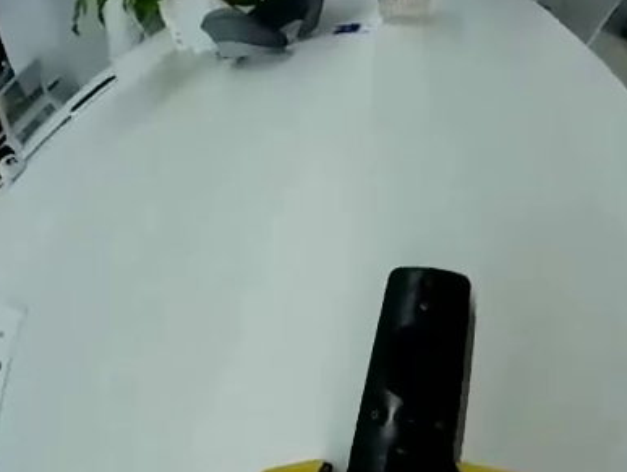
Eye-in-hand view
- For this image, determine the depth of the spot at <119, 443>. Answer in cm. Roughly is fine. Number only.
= 14
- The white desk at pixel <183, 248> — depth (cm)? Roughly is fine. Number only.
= 21
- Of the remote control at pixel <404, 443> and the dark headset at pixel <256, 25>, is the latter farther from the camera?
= Yes.
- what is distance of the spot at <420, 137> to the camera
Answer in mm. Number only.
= 230
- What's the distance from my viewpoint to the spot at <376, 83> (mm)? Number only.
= 294
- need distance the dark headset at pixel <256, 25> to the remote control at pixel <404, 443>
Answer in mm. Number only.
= 408
